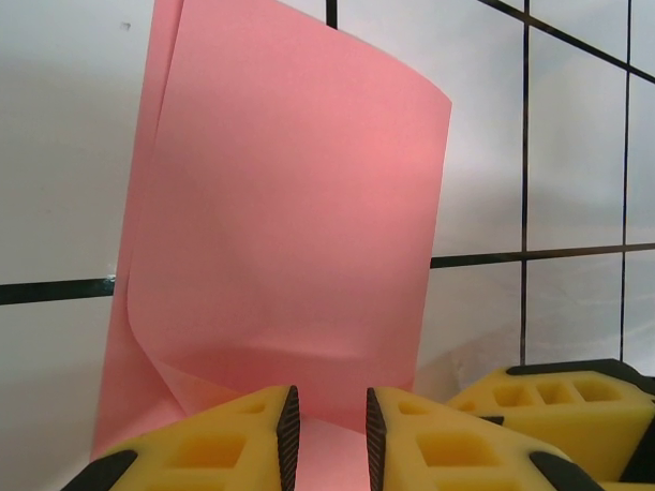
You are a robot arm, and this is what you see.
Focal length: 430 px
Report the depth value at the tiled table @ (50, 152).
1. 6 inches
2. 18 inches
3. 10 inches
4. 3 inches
4. 3 inches
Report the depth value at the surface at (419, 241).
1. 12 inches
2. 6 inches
2. 6 inches
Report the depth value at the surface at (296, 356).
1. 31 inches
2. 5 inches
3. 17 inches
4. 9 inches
2. 5 inches
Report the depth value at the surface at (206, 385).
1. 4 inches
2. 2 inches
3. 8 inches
1. 4 inches
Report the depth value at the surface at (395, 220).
5 inches
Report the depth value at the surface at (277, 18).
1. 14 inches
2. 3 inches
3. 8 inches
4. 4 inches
4. 4 inches
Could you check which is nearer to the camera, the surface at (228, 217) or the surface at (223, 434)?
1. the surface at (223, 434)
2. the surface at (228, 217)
1. the surface at (223, 434)
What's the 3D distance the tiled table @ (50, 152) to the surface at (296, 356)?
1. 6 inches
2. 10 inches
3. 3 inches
3. 3 inches
